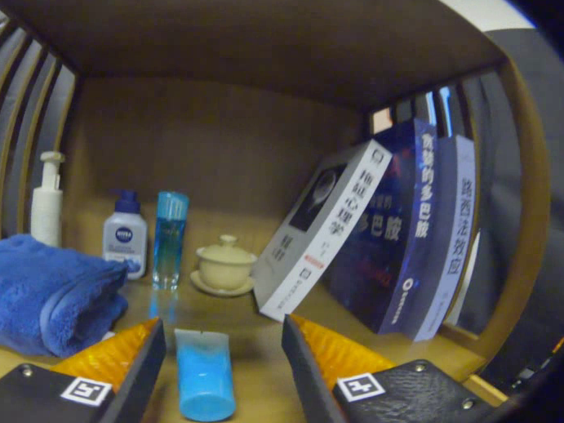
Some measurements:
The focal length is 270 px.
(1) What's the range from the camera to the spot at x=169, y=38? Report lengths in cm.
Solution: About 32.2 cm.
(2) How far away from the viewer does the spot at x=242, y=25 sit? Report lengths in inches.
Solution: About 11.8 in.
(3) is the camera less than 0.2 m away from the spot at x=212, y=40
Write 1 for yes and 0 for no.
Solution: 0
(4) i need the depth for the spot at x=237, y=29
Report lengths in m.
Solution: About 0.310 m.
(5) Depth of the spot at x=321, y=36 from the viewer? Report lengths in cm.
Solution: About 31.7 cm.
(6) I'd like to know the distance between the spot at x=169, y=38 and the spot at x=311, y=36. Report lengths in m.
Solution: About 0.227 m.
